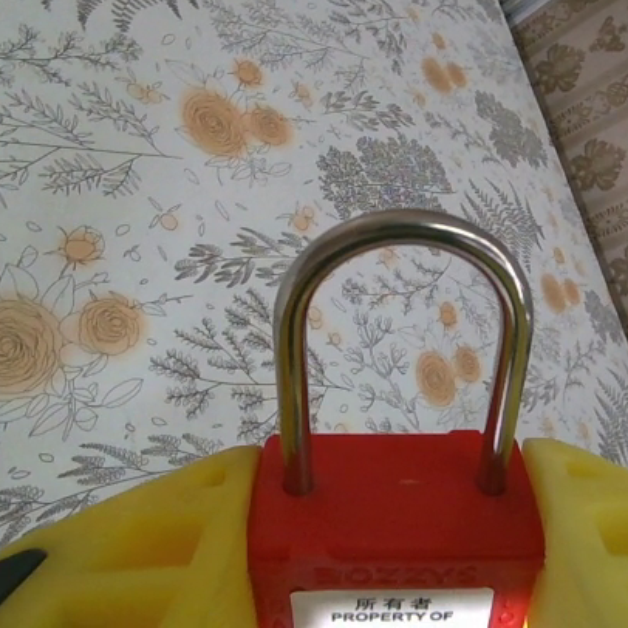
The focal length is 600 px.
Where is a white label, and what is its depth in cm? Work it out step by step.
Location: (379, 605)
Opposite edges: (293, 607), (491, 607)
Size in pixels = 491 - 293 = 198 px
Real size ≈ 2.5 cm
Distance = focal length · real size / size in pixels = 600 · 2.5 / 198 = 7.6 cm
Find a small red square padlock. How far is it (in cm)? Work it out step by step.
Location: (401, 539)
Opposite edges: (280, 419), (515, 419)
Size in pixels = 515 - 280 = 235 px
Real size ≈ 3.0 cm
Distance = focal length · real size / size in pixels = 600 · 3.0 / 235 = 7.7 cm
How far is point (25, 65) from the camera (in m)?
0.29
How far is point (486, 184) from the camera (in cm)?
57.1
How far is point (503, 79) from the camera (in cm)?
69.5
